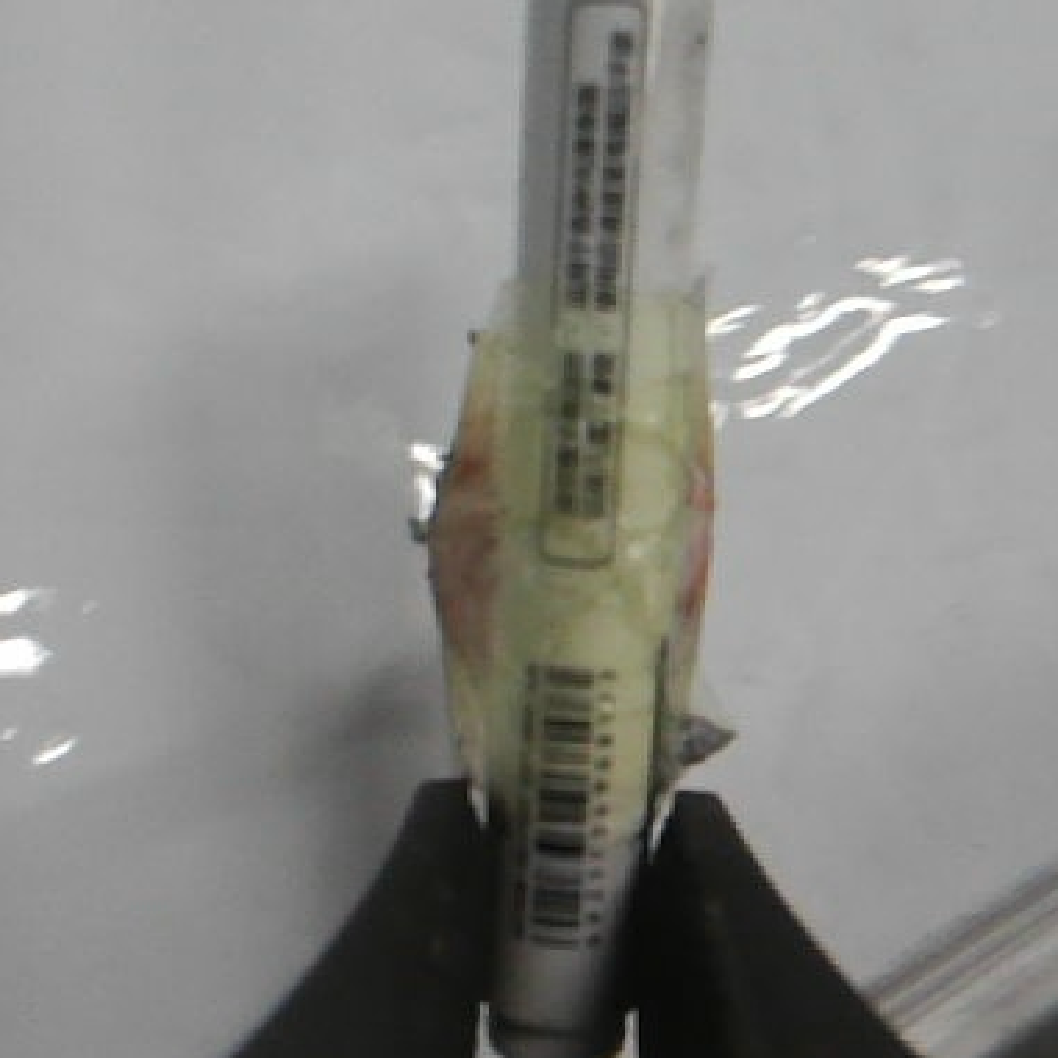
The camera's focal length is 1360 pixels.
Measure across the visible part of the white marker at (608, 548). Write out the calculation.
True size ~ 2.0 cm
Edges: (431, 547), (706, 550)
Apparent size = sqrt((706 - 431)**2 + (550 - 547)**2) = 275 px
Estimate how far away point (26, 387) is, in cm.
14.0
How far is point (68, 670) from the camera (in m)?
0.141
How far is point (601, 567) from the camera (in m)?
0.088
